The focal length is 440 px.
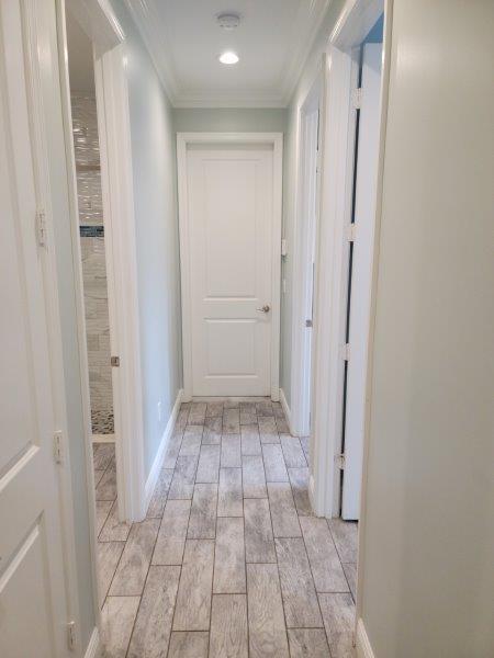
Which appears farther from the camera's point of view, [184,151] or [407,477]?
[184,151]

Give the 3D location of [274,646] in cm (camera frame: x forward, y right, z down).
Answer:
(162, 10, 117)

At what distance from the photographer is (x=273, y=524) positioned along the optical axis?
2332 millimetres

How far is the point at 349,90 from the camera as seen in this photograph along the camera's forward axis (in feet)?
6.51

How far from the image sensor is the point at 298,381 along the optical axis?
3.21 m

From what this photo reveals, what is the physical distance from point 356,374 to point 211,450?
4.73 feet

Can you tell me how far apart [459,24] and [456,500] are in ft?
3.01

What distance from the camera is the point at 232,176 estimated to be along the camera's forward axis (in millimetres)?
3834

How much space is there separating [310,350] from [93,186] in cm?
207

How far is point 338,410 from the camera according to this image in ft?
7.31

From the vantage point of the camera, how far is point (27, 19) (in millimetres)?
1045

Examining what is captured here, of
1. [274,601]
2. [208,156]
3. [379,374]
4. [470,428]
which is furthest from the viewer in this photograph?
[208,156]

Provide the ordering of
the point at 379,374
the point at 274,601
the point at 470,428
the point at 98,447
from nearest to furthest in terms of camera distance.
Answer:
the point at 470,428 < the point at 379,374 < the point at 274,601 < the point at 98,447

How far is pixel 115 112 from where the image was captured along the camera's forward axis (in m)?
1.96

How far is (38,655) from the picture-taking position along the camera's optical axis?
1129mm

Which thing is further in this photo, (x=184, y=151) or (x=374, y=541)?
(x=184, y=151)

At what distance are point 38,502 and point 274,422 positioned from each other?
8.67 feet

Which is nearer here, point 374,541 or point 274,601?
point 374,541

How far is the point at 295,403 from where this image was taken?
10.8 ft

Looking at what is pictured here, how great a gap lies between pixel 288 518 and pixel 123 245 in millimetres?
1668

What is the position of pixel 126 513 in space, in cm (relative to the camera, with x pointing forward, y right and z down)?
(231, -63, 98)

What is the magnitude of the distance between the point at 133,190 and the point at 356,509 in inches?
79.1

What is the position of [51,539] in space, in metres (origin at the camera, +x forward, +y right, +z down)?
(1.22, -0.54, 0.58)
